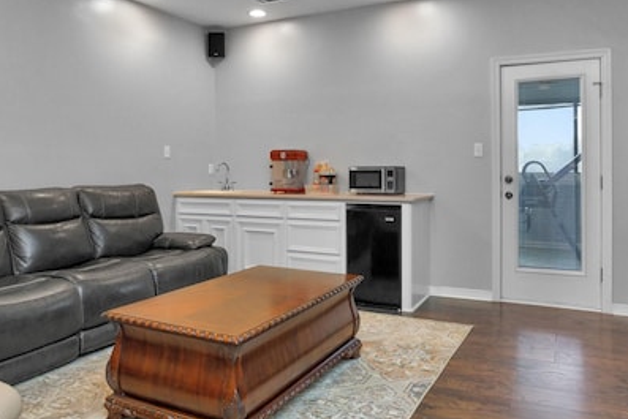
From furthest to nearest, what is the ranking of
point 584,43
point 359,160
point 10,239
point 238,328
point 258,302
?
point 359,160
point 584,43
point 10,239
point 258,302
point 238,328

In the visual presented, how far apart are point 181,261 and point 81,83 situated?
1.73 meters

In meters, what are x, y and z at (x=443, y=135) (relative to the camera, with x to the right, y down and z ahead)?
(1.15, -0.66, 4.45)

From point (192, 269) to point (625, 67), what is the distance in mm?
3597

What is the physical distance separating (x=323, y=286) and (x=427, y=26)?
9.20 feet

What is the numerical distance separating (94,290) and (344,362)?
4.99 ft

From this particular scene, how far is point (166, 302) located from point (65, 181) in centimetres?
207

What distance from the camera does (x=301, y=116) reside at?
16.6 feet

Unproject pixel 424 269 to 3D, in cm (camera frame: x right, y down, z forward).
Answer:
(97, 52, 444)

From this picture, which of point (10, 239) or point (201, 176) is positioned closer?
point (10, 239)

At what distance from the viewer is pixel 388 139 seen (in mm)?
4698

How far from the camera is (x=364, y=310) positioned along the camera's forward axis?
13.6 ft

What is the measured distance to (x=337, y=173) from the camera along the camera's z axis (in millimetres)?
4941

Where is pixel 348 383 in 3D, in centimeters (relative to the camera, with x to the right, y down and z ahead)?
(18, 91, 272)

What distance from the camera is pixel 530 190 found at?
4174 millimetres

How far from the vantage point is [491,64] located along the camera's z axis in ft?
13.8

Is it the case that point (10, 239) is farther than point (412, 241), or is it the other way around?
point (412, 241)

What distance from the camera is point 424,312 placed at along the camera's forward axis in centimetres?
406

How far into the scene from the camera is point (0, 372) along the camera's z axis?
261 cm

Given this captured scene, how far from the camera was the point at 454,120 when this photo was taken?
4391 millimetres

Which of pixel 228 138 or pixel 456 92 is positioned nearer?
pixel 456 92

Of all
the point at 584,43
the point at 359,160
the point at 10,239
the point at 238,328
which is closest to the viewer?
the point at 238,328

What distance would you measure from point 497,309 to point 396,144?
166 cm
